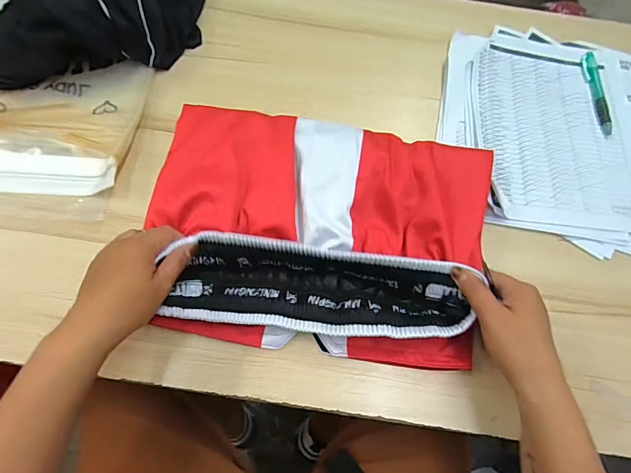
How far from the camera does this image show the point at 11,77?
0.42 m

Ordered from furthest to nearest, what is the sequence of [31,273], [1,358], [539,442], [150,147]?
1. [150,147]
2. [31,273]
3. [1,358]
4. [539,442]

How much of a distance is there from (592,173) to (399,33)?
31.6 centimetres

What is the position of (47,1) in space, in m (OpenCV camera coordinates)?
(-0.284, -0.249, 0.385)

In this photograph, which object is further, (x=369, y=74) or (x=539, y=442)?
(x=369, y=74)

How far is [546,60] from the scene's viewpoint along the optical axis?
53.6 centimetres

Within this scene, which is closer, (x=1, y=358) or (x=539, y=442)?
(x=539, y=442)

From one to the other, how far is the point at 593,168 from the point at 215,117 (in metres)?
0.46

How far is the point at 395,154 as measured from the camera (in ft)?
1.36

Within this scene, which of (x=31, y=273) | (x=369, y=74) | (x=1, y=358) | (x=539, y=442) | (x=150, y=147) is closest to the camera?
(x=539, y=442)

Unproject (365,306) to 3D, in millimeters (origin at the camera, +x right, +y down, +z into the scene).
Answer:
(48, 68, 360)

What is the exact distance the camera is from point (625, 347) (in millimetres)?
399

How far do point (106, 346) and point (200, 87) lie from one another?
0.35m

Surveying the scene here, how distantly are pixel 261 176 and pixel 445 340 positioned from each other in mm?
254

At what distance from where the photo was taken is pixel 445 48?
1.742 feet

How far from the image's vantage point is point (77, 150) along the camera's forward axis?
0.43m

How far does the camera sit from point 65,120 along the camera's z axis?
42.8 centimetres

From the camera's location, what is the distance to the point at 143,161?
0.44 meters

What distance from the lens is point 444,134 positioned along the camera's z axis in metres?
0.48

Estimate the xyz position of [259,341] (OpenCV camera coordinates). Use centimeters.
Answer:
(-5.6, 10.5, 36.8)

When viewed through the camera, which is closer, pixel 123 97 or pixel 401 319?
pixel 401 319

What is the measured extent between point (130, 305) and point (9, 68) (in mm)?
344

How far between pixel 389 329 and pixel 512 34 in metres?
0.48
